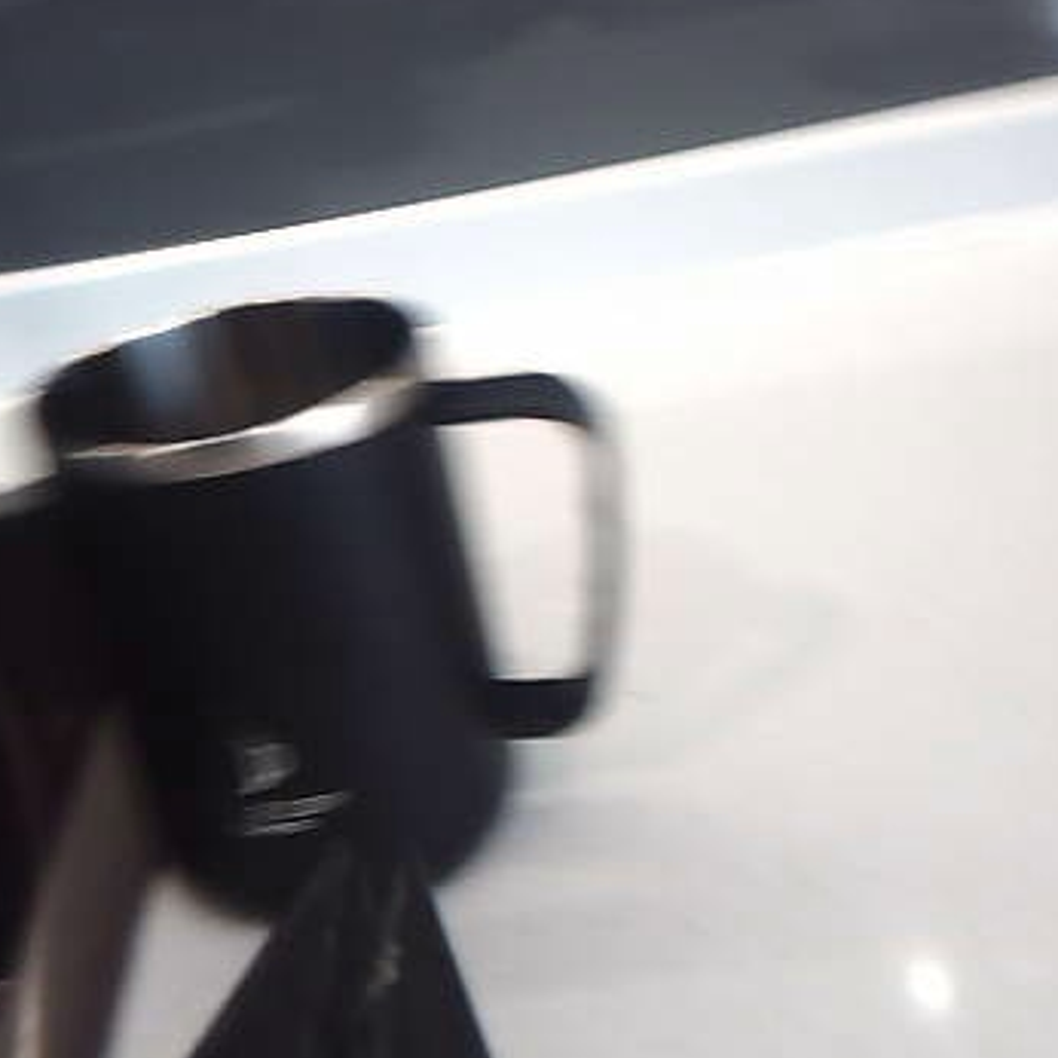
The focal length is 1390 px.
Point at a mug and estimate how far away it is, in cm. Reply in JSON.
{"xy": [249, 451], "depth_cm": 23.9}
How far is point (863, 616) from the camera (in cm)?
36.0
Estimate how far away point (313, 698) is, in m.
0.26
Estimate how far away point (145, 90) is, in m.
0.60
